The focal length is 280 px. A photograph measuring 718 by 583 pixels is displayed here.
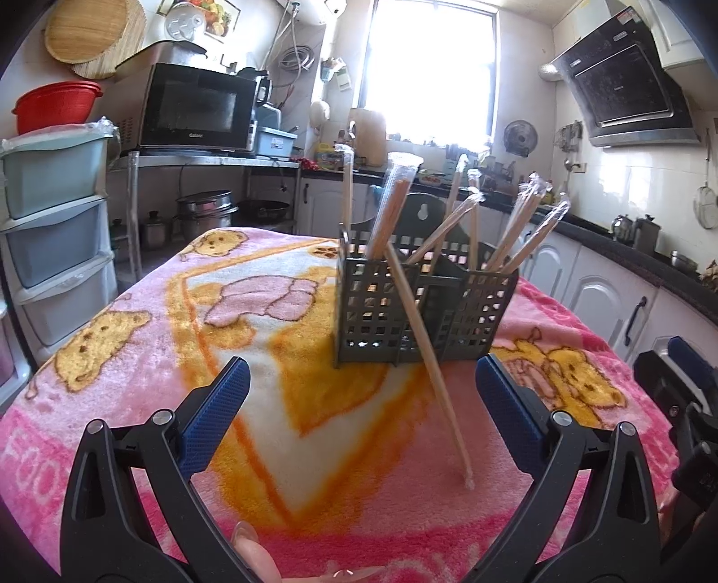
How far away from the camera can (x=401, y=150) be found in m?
1.941

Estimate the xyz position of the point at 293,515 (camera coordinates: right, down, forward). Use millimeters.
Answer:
(-38, 132, 115)

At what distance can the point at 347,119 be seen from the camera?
1.875 meters

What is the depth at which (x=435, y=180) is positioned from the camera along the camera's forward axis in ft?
5.788

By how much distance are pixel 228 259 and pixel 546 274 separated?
1.078 m

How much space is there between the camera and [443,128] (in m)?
1.867

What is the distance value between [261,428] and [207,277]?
11.73 inches

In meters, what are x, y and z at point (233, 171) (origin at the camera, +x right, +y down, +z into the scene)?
(-0.761, -0.692, 1.456)

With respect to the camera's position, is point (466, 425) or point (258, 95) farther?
point (258, 95)

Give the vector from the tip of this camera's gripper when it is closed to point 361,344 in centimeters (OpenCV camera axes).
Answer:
(0.3, 2.0, 12.6)

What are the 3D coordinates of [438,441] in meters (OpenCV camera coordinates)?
(0.061, 0.119, 0.181)

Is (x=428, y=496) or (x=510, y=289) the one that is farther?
(x=510, y=289)

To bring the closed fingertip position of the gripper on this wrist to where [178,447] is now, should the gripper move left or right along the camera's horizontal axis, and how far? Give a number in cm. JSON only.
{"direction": "left", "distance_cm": 5.0}

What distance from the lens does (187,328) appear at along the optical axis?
0.264m

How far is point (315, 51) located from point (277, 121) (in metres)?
0.714

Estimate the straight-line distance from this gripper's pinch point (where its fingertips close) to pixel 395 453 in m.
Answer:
0.096

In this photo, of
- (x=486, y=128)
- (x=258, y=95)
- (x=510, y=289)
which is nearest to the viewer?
(x=510, y=289)

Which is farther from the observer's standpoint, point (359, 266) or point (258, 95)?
point (258, 95)

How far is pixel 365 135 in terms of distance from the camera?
6.214ft

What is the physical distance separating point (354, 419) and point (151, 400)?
0.169 m

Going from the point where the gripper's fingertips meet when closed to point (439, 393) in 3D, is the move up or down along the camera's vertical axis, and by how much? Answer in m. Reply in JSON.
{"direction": "down", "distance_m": 0.039}

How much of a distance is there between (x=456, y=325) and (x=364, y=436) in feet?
0.464

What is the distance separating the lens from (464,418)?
0.671 feet

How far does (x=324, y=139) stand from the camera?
1952 millimetres

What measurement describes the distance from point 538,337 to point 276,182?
167.2 cm

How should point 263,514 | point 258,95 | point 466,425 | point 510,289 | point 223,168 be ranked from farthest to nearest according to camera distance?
point 223,168
point 258,95
point 510,289
point 466,425
point 263,514

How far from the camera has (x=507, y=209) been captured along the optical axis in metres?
1.414
